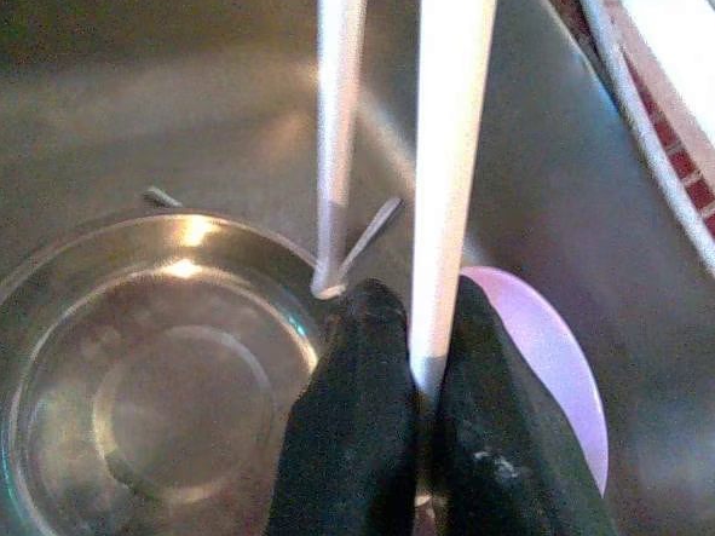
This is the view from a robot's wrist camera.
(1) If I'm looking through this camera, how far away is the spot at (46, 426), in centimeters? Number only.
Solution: 18.8
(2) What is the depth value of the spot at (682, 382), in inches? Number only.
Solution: 10.4
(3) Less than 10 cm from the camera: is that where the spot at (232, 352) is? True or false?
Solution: False
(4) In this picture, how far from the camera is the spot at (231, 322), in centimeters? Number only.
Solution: 22.3
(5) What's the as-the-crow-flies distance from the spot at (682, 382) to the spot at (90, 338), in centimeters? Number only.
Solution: 29.8
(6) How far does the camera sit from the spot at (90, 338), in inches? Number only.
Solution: 7.9
